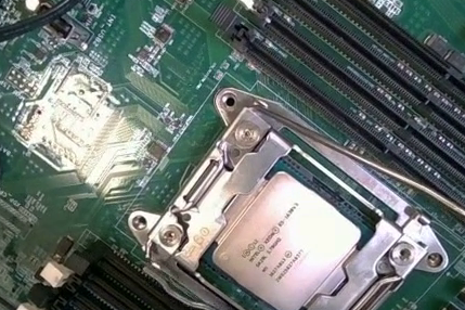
Estimate depth: the cpu. Roughly is fine.
Roughly 6 inches from the viewpoint.
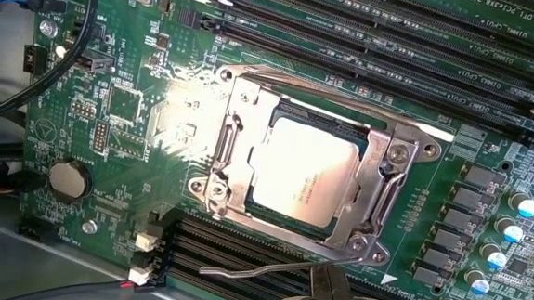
Estimate depth: the cpu. Roughly is fine.
Roughly 6 inches from the viewpoint.
